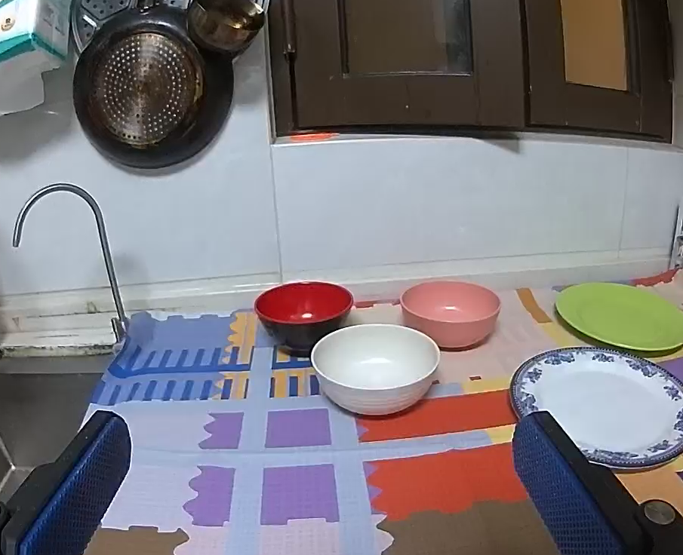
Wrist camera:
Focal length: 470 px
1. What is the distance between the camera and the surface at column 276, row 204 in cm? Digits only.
63.7
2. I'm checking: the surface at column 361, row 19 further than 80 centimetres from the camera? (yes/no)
no
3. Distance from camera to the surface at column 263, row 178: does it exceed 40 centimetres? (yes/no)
yes
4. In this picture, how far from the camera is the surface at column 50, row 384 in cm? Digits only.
55.5
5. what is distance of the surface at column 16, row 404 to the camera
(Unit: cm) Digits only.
56.2
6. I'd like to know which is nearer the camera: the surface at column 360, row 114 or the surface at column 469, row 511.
surface at column 469, row 511
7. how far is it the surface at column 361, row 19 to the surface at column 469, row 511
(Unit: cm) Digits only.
64.1
